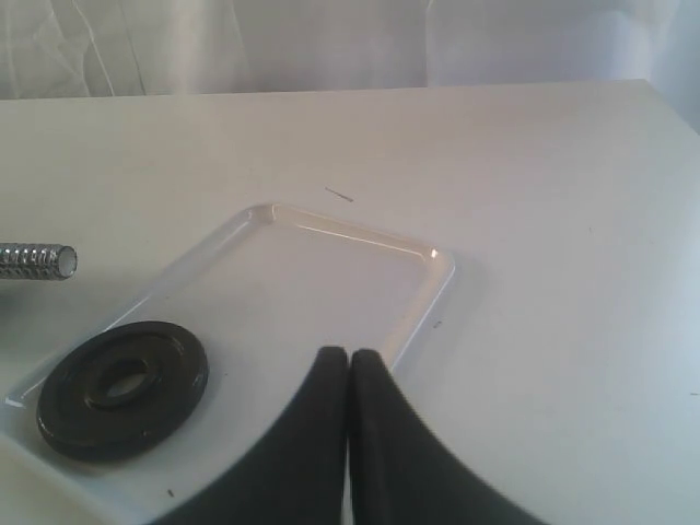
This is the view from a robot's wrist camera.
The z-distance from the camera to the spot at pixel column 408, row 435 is 0.080 m.
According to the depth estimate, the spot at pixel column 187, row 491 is 0.271 m from the camera.
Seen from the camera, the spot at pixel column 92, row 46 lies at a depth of 0.727 m.
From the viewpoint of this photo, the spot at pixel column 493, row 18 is 0.625 m away.
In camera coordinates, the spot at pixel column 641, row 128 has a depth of 0.536 m.
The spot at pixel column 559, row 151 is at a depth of 0.515 m.
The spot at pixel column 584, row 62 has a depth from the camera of 0.642 m.
